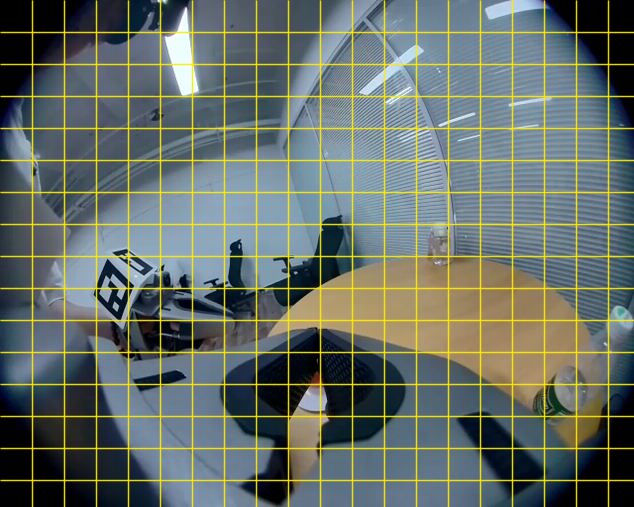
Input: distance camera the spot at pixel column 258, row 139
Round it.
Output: 2.1 metres
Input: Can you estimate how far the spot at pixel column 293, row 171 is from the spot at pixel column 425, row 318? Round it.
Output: 2.4 metres
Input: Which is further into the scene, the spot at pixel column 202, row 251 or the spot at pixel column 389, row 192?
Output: the spot at pixel column 202, row 251
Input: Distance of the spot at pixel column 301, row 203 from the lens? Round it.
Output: 2.3 metres
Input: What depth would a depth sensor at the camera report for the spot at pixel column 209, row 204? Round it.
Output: 2.0 metres
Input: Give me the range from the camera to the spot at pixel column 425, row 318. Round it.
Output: 0.3 metres
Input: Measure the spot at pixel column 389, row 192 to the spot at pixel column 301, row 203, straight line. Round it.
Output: 1.6 metres
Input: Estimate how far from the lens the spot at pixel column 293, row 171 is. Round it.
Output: 2.1 metres
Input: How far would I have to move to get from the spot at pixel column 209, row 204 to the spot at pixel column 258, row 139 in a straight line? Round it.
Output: 1.4 metres
